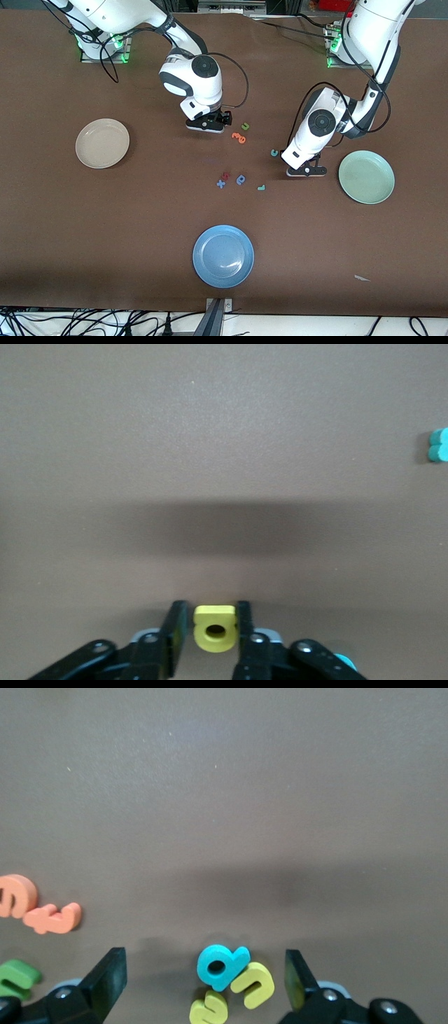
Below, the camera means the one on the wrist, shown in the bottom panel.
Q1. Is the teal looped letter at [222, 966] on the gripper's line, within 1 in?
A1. Yes.

